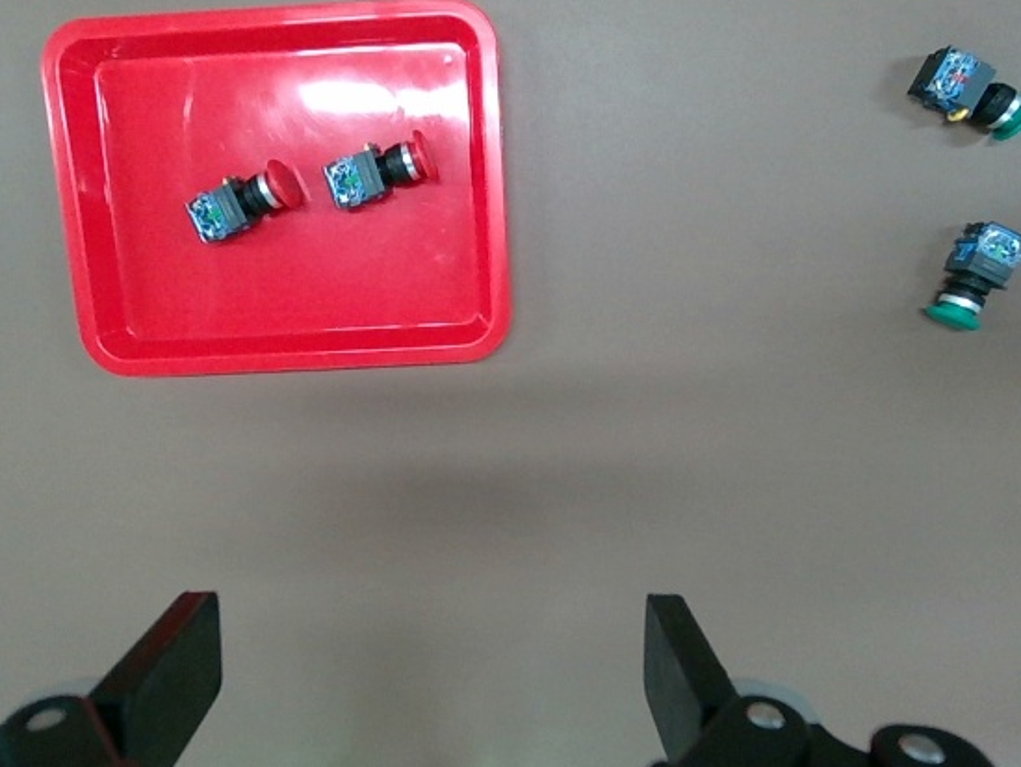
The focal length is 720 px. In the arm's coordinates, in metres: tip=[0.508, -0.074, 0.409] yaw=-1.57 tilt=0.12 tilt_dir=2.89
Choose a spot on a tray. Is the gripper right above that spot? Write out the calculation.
Tray: at (281, 344)
Where the gripper would land: (482, 311)
Gap right in the image ≈ -0.162 m
Gap up in the image ≈ -0.023 m
Image right, in the arm's axes = (cos(yaw), sin(yaw)) = (cos(-1.57), sin(-1.57)) = (0.001, -1.000)
Image up, in the arm's axes = (-sin(yaw), cos(yaw)) = (1.000, 0.001)
Move = gap right × image right + gap up × image up = -0.162 × (0.001, -1.000) + (-0.023) × (1.000, 0.001) = (-0.023, 0.162) m
Target = tip + move = (0.508, -0.074) + (-0.023, 0.162) = (0.485, 0.088) m
Length of the move = √((-0.023)² + 0.162²) = 0.164 m
Lined up (within 0.02 m)? 0.164 ≥ 0.02, so no
